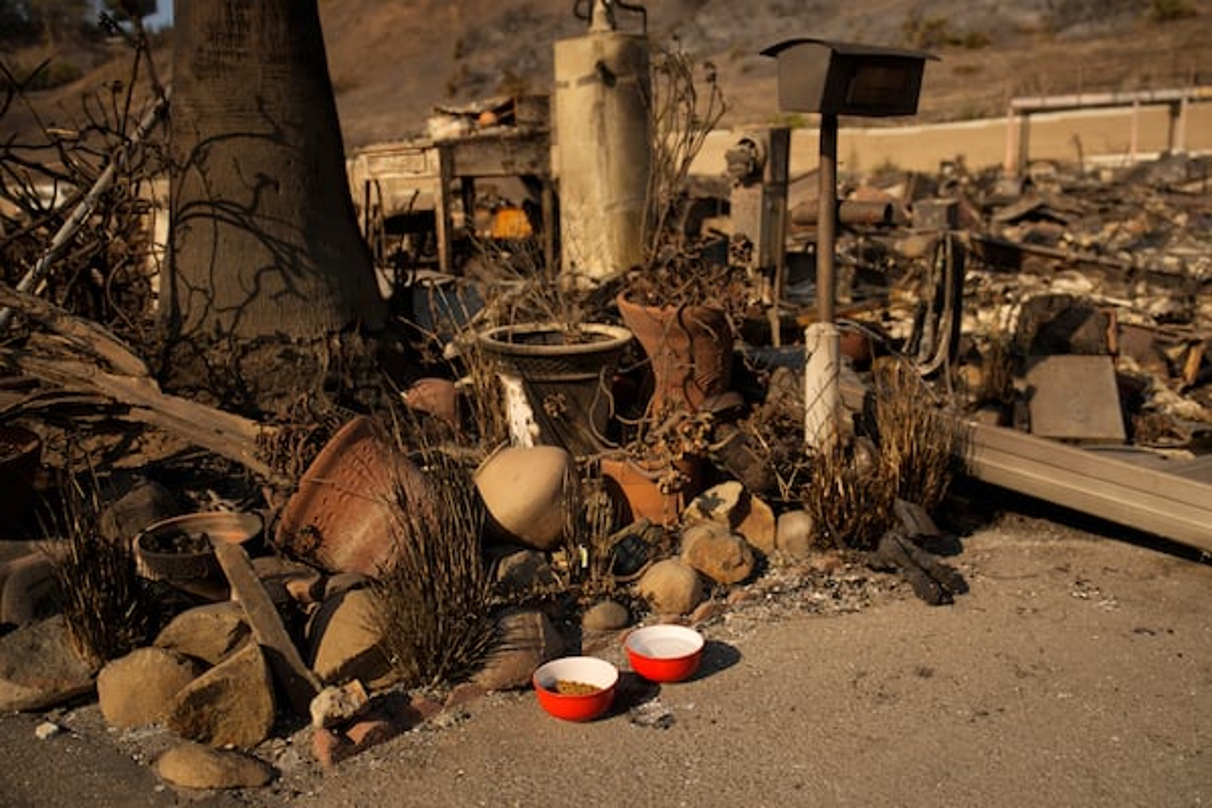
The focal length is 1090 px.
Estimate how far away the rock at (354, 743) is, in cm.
337.5
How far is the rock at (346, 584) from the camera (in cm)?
405.1
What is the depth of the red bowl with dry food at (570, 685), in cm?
355.7
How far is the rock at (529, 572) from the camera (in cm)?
425.8
